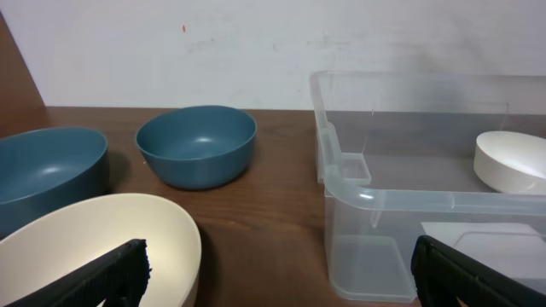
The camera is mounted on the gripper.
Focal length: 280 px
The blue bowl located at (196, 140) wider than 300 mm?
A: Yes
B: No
B
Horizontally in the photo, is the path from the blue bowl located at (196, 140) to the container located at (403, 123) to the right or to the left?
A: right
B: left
A
